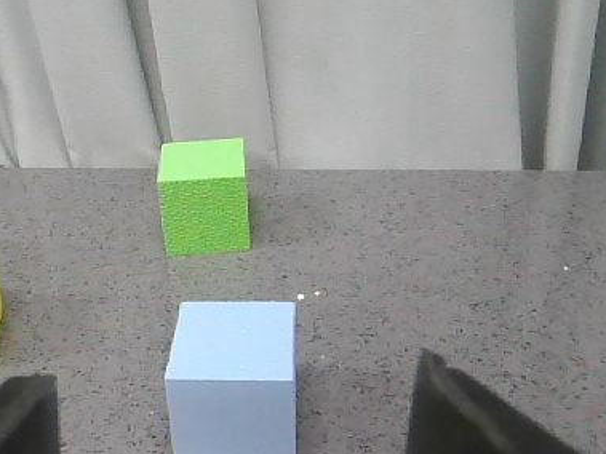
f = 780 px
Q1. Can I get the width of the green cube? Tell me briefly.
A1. The green cube measures 2.3 inches across.

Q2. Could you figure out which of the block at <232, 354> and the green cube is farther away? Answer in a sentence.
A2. Given the block at <232, 354> and the green cube, the farther one from the lens is the green cube.

